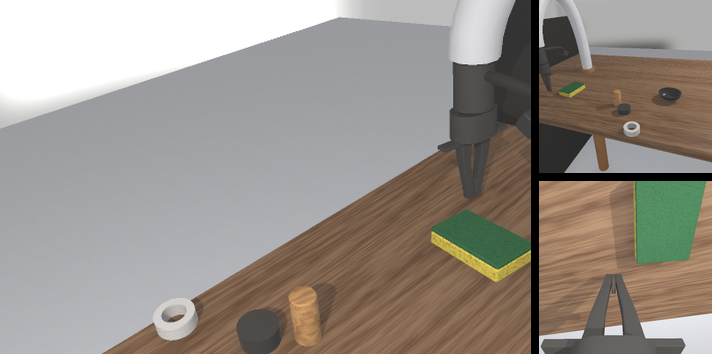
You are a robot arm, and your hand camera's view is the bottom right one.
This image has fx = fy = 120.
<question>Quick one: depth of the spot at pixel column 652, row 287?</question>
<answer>22.2 cm.</answer>
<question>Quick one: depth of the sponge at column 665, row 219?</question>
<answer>13.9 cm.</answer>
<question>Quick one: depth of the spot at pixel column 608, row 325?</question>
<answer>27.3 cm.</answer>
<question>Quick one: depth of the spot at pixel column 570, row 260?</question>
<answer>18.7 cm.</answer>
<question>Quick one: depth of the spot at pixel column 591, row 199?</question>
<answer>14.7 cm.</answer>
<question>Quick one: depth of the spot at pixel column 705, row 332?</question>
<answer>185.7 cm.</answer>
